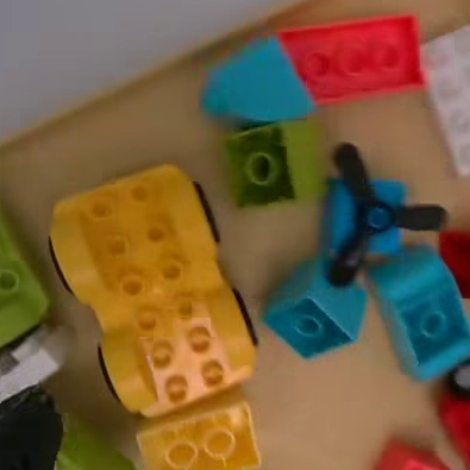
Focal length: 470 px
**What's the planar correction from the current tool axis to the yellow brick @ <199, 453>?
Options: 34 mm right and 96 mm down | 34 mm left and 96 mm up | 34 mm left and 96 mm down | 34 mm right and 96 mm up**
34 mm left and 96 mm down

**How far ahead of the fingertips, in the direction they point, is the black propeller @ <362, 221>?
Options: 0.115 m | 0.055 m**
0.115 m

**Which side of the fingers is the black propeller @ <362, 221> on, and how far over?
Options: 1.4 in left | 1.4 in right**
1.4 in right

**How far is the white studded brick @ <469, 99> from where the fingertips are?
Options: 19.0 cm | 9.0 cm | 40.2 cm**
19.0 cm

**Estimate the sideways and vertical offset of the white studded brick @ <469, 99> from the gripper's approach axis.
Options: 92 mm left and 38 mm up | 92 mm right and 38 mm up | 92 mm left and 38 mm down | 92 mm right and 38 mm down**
92 mm right and 38 mm up

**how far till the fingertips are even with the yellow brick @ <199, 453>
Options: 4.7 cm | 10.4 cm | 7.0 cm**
7.0 cm

